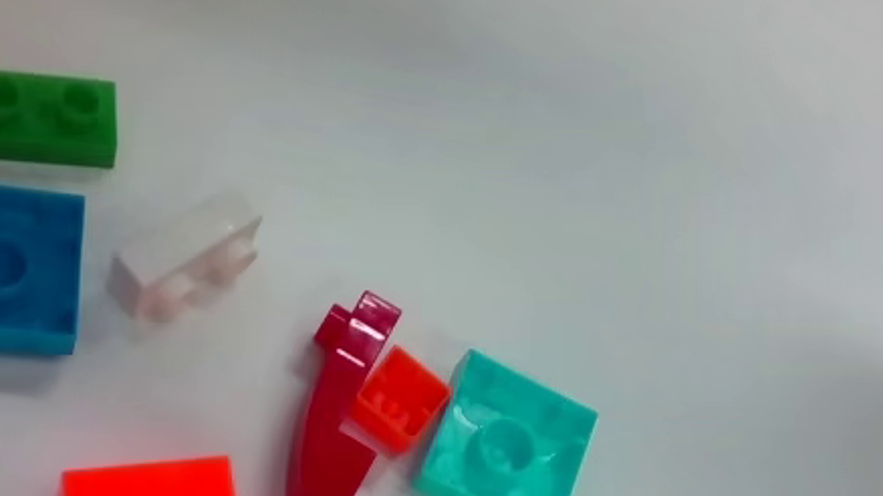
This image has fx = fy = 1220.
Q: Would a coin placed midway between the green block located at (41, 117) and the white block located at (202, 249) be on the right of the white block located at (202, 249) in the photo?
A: No.
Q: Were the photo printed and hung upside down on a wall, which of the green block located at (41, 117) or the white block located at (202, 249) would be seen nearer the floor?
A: The green block.
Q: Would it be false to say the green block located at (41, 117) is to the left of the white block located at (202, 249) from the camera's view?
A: No.
